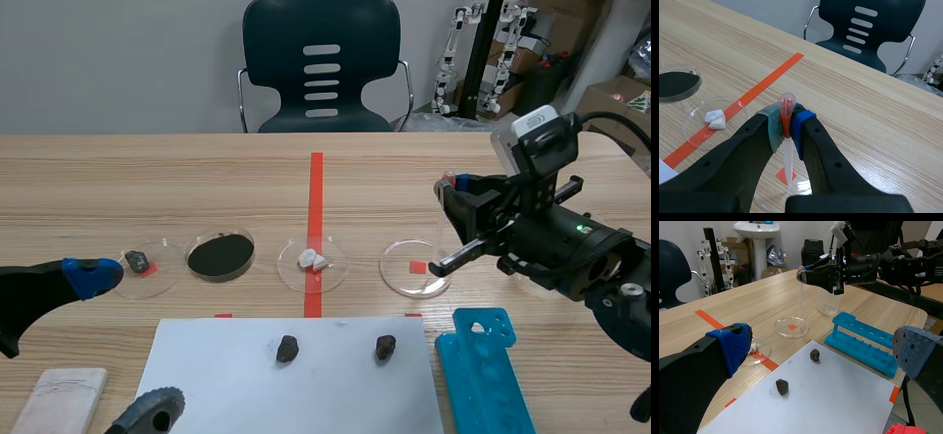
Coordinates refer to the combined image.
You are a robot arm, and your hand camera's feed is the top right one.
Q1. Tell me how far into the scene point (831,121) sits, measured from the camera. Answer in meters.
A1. approximately 0.292 meters

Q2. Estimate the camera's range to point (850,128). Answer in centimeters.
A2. approximately 28.7 centimeters

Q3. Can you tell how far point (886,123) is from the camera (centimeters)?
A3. approximately 30.3 centimeters

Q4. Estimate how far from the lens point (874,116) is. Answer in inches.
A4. approximately 12.2 inches

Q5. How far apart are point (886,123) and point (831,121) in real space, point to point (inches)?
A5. approximately 3.9 inches

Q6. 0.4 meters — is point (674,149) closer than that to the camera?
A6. yep

